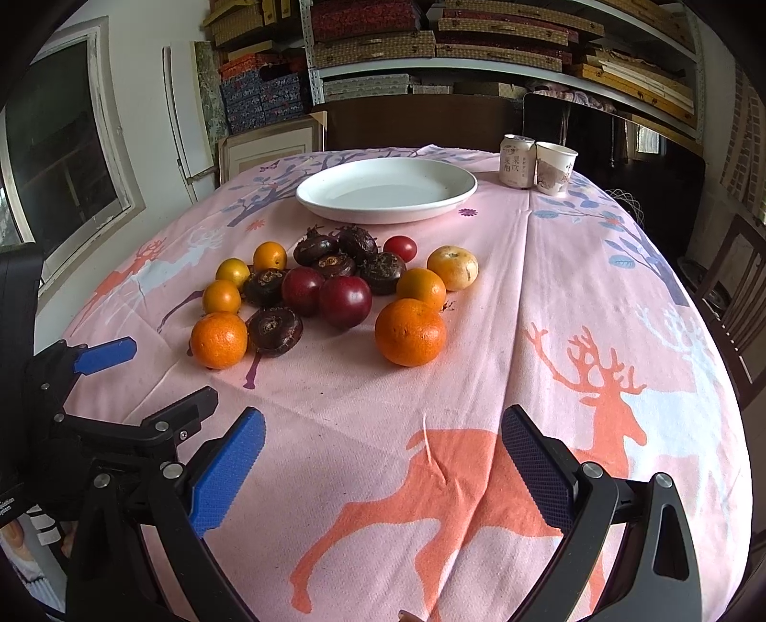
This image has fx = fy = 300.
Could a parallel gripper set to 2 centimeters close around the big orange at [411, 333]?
No
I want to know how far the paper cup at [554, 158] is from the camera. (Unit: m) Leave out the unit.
0.352
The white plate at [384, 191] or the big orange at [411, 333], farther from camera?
white plate
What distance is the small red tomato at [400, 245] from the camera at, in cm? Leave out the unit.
27.0
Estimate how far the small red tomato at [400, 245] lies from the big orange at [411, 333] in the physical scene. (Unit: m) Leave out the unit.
0.124
